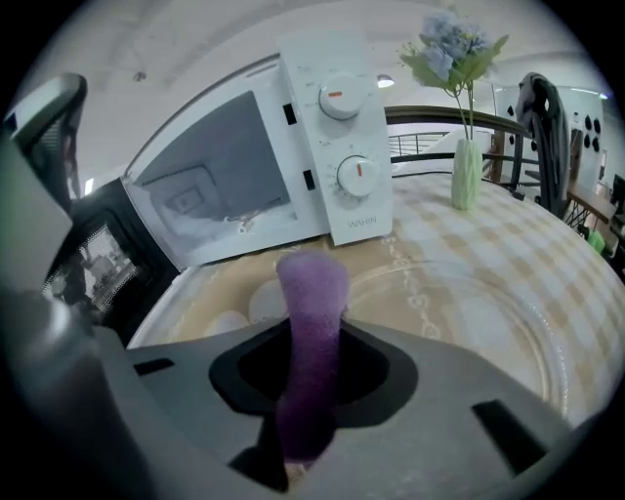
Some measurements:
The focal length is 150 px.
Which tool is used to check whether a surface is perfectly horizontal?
A spirit level.
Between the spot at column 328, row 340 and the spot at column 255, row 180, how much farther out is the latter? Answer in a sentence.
My estimate is 29.2 cm.
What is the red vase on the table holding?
The vase is pale green rather than red, and it holds bluish flowers with green leaves.
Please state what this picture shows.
The picture shows a gripper with a fuzzy purple object in front of a white microwave on a table with a checked covering.
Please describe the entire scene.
A fuzzy purple object is at the gripper in the foreground, above a table with a beige and white checked covering. A white microwave with two dials stands on the table, and a pale green vase of bluish flowers is to its right. A railing and dark hanging fabric are visible in the background beneath a pale ceiling.
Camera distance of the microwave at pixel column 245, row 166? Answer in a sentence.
I'd say 35.8 cm.
